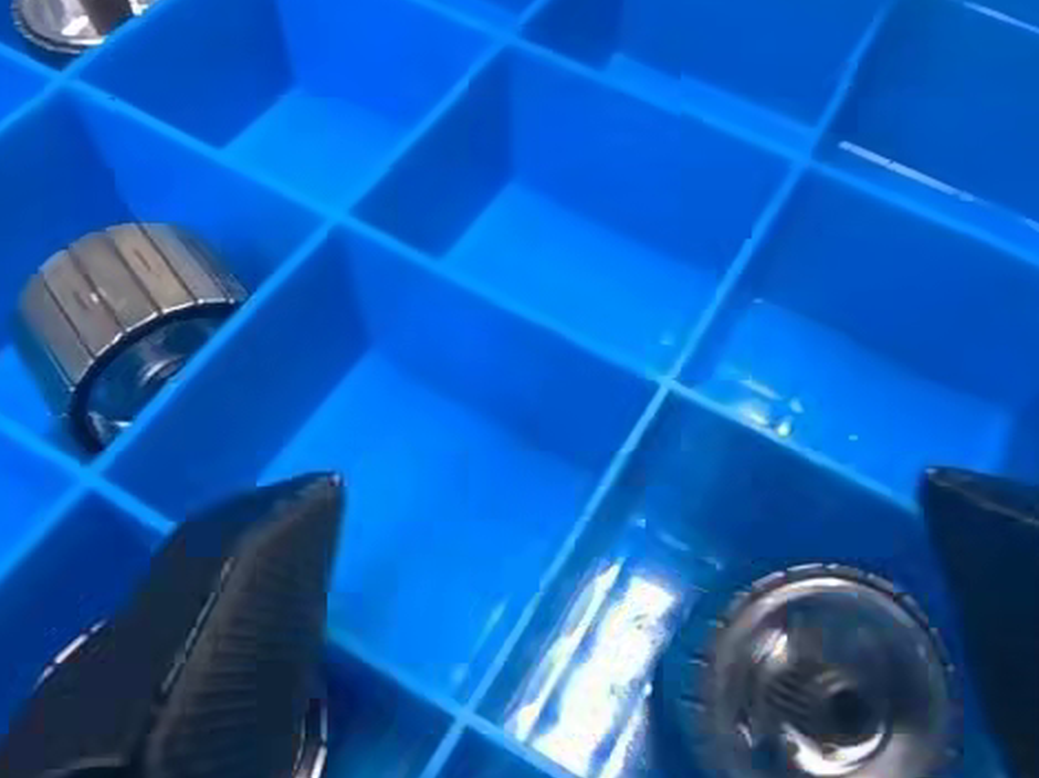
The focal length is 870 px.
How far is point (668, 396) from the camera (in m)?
0.118
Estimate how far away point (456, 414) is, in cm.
15.1
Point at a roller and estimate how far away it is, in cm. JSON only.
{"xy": [814, 690], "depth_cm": 10.4}
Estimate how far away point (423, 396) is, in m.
0.153
